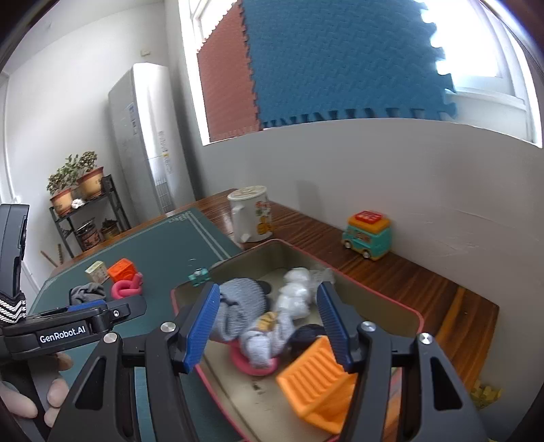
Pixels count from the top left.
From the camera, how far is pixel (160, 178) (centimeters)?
125.7 cm
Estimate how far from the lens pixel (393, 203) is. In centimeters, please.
29.1 cm
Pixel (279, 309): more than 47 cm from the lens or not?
no
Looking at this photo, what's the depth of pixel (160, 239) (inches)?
22.3 in
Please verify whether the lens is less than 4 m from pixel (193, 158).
yes
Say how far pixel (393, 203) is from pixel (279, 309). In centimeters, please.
24.1 cm
